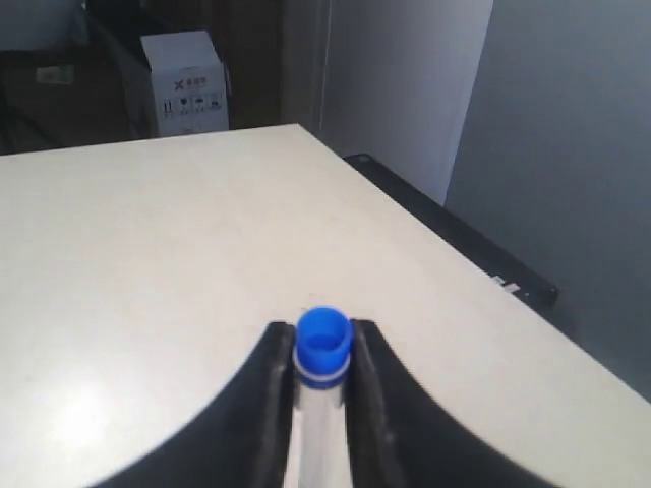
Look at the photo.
Check: the spot at <625, 112> nearer than 300 millimeters to camera? -> no
How far does the white carton at <185, 82> lie from the point of view of this shot? I need it in millimetres. -> 1348 millimeters
Looking at this photo, what's the depth of the spot at <456, 256>? I need it in millimetres. -> 528 millimeters
